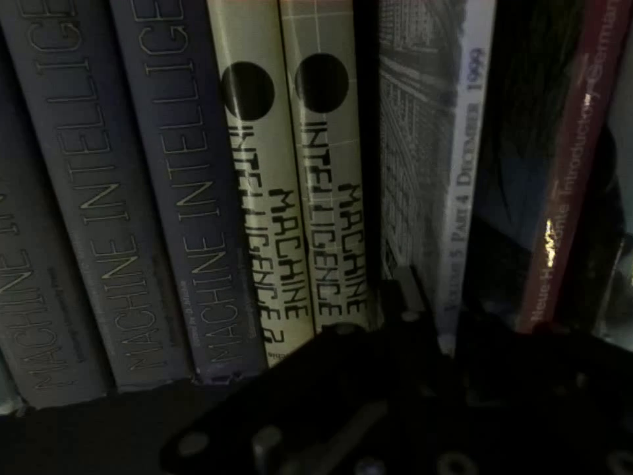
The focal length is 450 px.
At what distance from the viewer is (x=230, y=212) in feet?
0.69

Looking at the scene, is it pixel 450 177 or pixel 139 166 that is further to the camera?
pixel 139 166

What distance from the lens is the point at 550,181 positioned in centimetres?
16.6

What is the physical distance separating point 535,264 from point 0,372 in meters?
0.26

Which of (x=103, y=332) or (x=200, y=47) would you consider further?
(x=103, y=332)

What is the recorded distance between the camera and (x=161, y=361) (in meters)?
0.24

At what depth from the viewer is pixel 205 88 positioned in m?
0.19

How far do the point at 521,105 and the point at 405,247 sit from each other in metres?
0.07

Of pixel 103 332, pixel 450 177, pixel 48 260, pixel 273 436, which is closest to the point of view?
pixel 273 436

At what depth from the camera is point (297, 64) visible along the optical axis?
0.605 ft

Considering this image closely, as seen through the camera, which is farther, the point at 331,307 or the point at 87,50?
the point at 331,307

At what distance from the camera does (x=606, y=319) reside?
175 mm

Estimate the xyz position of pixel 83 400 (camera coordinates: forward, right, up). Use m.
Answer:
(0.239, -0.120, -0.084)

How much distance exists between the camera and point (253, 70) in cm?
18.4

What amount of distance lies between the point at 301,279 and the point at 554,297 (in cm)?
11.6

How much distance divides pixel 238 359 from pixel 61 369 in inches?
3.35

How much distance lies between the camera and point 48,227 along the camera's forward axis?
0.20 meters

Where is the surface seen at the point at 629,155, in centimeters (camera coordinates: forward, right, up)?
(15.4, 11.0, 2.9)

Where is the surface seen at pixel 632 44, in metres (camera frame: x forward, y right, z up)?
(0.147, 0.106, 0.065)

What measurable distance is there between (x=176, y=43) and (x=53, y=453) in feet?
1.02

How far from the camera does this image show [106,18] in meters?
0.17

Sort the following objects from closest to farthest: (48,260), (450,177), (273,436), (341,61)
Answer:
(273,436) < (450,177) < (341,61) < (48,260)

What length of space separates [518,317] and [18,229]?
21.7cm
